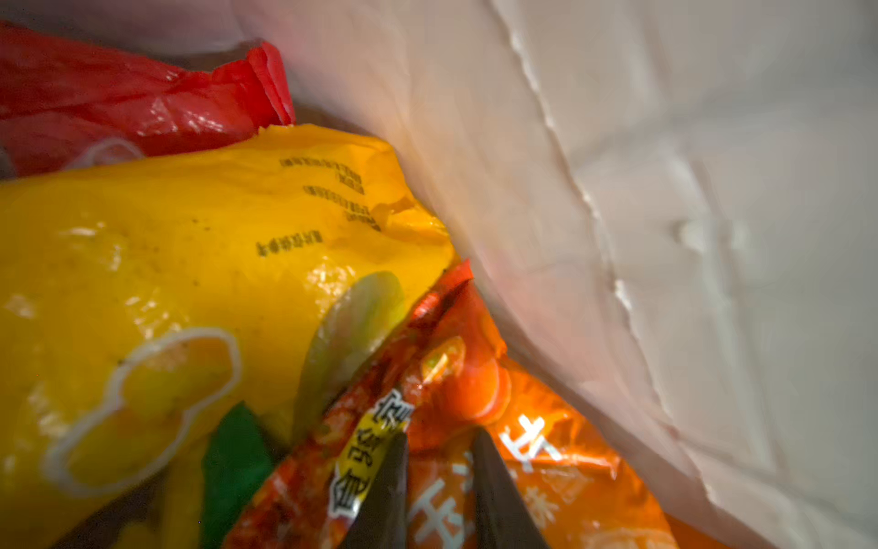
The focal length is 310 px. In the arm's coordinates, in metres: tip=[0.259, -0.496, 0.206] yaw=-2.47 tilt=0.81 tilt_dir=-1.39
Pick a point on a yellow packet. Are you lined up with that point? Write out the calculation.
Yellow packet: pixel (190, 261)
Going straight down, the gripper lands at: (436, 452)
Error right in the image ≈ -0.064 m
Error up in the image ≈ 0.047 m
Image right, in the arm's axes = (cos(yaw), sin(yaw)) = (cos(-2.47), sin(-2.47)) = (-0.783, -0.622)
Image up, in the arm's axes = (-sin(yaw), cos(yaw)) = (0.622, -0.783)
Move = error right × image right + error up × image up = -0.064 × (-0.783, -0.622) + 0.047 × (0.622, -0.783) = (0.079, 0.003) m
Target = tip + move = (0.259, -0.496) + (0.079, 0.003) = (0.338, -0.493) m
Length of the move = √(0.079² + 0.003²) = 0.079 m
Lined up (within 0.02 m)? 0.079 ≥ 0.02, so no
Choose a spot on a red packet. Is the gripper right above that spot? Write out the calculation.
Red packet: pixel (119, 95)
Going straight down, the gripper lands at: (436, 452)
Error right in the image ≈ -0.100 m
Error up in the image ≈ 0.106 m
Image right, in the arm's axes = (cos(yaw), sin(yaw)) = (cos(-2.47), sin(-2.47)) = (-0.783, -0.622)
Image up, in the arm's axes = (-sin(yaw), cos(yaw)) = (0.622, -0.783)
Move = error right × image right + error up × image up = -0.100 × (-0.783, -0.622) + 0.106 × (0.622, -0.783) = (0.144, -0.021) m
Target = tip + move = (0.259, -0.496) + (0.144, -0.021) = (0.403, -0.517) m
Length of the move = √(0.144² + (-0.021)²) = 0.146 m
Lined up (within 0.02 m)? 0.146 ≥ 0.02, so no
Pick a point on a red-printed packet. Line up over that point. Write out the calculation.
Red-printed packet: pixel (304, 475)
Going straight down, the gripper lands at: (436, 452)
Error right in the image ≈ -0.037 m
Error up in the image ≈ 0.000 m
Image right, in the arm's axes = (cos(yaw), sin(yaw)) = (cos(-2.47), sin(-2.47)) = (-0.783, -0.622)
Image up, in the arm's axes = (-sin(yaw), cos(yaw)) = (0.622, -0.783)
Move = error right × image right + error up × image up = -0.037 × (-0.783, -0.622) + 0.000 × (0.622, -0.783) = (0.029, 0.023) m
Target = tip + move = (0.259, -0.496) + (0.029, 0.023) = (0.288, -0.473) m
Length of the move = √(0.029² + 0.023²) = 0.037 m
Lined up before moving (within 0.02 m)? 0.037 ≥ 0.02, so no
